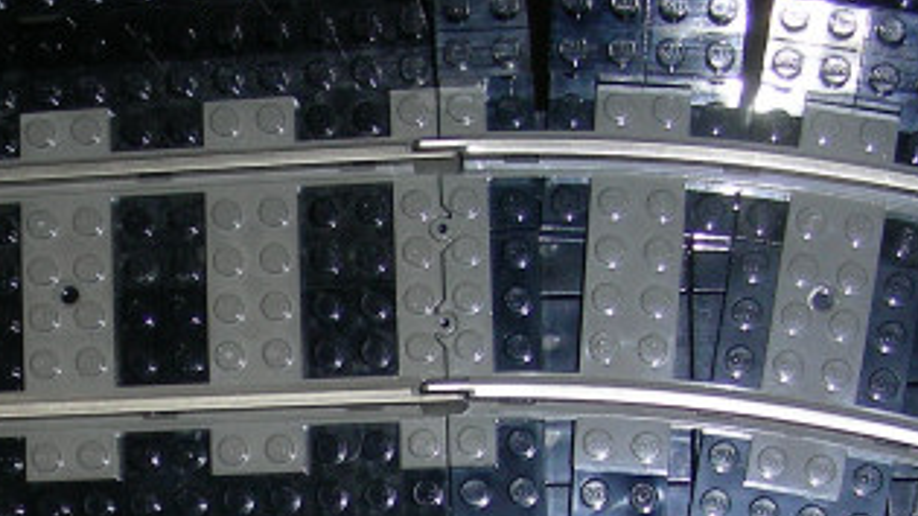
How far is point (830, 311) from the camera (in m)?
0.41
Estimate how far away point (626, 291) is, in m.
0.42
